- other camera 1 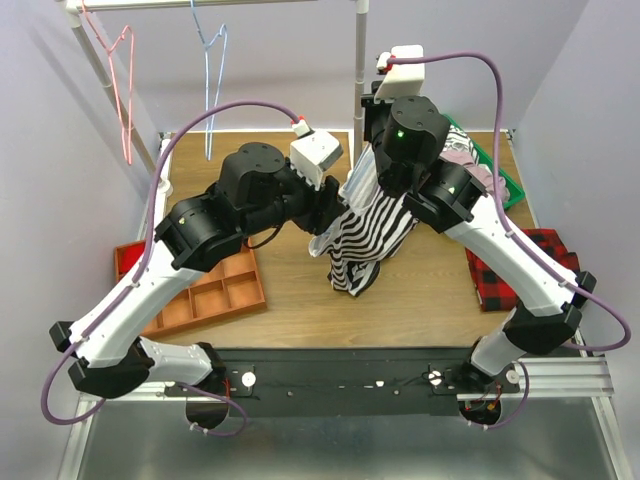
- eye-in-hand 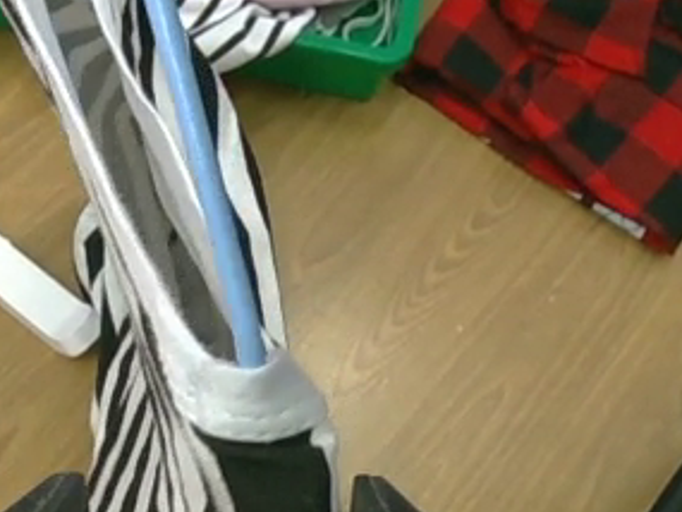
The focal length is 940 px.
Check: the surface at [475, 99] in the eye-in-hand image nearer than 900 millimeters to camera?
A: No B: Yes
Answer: B
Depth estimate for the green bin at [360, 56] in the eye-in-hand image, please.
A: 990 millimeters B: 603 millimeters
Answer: B
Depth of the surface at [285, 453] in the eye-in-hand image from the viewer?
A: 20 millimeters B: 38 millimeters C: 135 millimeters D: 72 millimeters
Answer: C
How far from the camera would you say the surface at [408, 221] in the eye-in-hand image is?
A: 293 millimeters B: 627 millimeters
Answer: B
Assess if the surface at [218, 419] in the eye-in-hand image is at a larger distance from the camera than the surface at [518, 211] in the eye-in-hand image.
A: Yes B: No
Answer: B
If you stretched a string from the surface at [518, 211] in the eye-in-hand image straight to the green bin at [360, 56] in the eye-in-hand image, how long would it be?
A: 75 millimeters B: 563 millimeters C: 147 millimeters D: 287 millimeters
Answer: C
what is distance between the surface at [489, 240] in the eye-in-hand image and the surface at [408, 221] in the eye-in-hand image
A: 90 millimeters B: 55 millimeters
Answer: B
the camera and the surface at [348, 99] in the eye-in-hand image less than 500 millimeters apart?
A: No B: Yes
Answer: A
